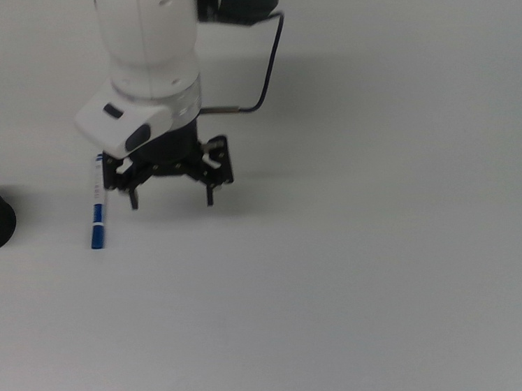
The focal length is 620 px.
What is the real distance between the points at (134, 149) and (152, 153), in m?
0.057
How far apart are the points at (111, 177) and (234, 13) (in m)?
0.237
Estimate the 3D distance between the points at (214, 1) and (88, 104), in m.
0.155
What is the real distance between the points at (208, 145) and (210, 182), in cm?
5.3
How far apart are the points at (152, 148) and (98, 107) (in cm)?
7.4
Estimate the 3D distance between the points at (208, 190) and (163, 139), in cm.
13.3
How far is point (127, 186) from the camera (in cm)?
72.3
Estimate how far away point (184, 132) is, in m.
0.636
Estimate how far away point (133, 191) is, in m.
0.739
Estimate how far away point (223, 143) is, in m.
0.700
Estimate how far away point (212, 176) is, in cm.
73.6
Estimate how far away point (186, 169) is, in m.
0.697
